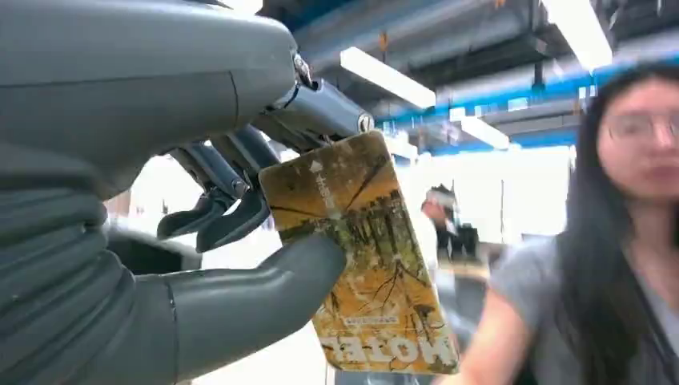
1. In this picture, how far from the camera is the spot at pixel x=146, y=269?
It's roughly 72 cm from the lens.
